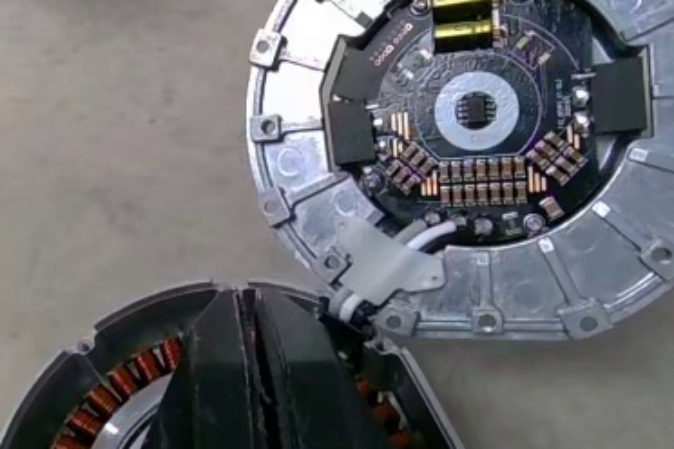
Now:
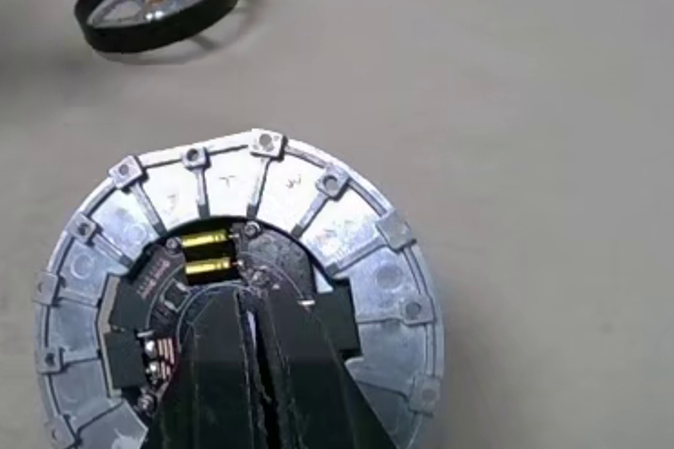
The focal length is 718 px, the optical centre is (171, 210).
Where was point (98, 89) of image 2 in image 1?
out of view
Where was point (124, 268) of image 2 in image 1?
[360, 29]
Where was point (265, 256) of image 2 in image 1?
[536, 19]
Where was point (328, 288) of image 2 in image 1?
[615, 59]
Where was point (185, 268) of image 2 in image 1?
[434, 32]
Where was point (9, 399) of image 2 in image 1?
[180, 190]
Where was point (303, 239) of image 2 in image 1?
out of view
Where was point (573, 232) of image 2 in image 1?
out of view
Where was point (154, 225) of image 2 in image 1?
out of view
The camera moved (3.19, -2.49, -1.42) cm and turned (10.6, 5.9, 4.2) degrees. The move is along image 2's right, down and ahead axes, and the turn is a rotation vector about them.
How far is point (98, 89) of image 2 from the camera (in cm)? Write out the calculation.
Match in image 1: out of view, so can't triangulate
Estimated depth ≈ 33.5 cm
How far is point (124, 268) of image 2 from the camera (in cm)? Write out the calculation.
Match in image 1: (360, 29)
Lens distortion: small
With the camera's turn undone = (360, 29) rotated by (-10.6, -5.9, -4.2) degrees = (270, 158)
Disparity in x = 270 - 124 = 146 px
Pixels from centre = 270 - 171 = 99 px
Depth = (focal length * move right - pixels from centre * move ahead) / disparity = (718 * 3.19 - 99 * (-1.42)) / 146 = (2290.42 - (-140.58)) / 146 = 2431 / 146 = 16.7 cm
